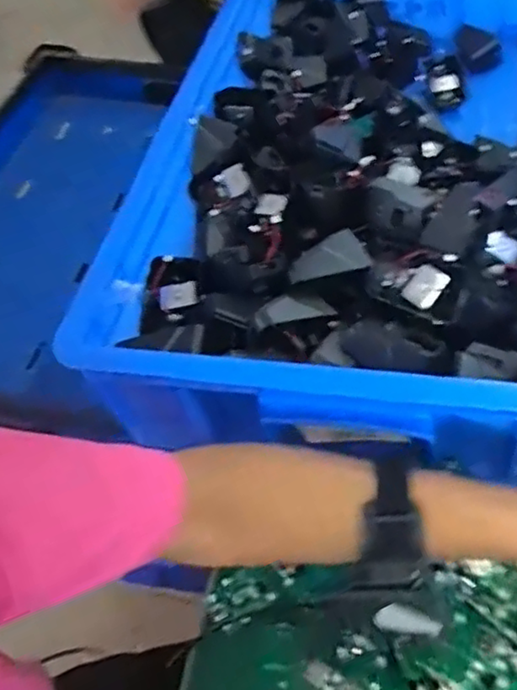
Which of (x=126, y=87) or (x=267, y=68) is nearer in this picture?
(x=267, y=68)

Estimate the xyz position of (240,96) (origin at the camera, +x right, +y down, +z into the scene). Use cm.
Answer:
(-1.8, -25.6, 64.1)

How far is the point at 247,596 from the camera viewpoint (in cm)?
47.6

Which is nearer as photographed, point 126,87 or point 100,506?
point 100,506

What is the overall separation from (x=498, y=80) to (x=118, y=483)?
0.674 m

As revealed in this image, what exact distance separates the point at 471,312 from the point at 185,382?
0.208m

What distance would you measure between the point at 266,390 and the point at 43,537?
0.505 feet

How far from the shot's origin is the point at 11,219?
1003mm

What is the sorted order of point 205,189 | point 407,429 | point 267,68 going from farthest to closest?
point 267,68 → point 205,189 → point 407,429

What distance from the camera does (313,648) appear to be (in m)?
0.449

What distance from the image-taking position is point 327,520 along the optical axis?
365mm

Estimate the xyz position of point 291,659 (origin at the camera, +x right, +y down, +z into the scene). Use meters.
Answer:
(0.025, 0.203, 0.450)

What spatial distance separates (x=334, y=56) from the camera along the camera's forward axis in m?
0.705

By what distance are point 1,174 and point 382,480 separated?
89.6cm

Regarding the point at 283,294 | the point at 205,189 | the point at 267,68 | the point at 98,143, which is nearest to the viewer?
the point at 283,294

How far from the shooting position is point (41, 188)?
40.94 inches

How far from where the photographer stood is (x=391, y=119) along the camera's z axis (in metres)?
0.670

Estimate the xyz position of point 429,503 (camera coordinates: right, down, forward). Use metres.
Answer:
(0.097, 0.087, 0.364)

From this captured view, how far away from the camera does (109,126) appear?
3.504ft

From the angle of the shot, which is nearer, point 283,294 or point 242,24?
point 283,294

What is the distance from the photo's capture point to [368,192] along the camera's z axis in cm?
51.7

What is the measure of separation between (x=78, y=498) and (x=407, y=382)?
0.627 ft

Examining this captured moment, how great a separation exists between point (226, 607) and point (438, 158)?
442 mm
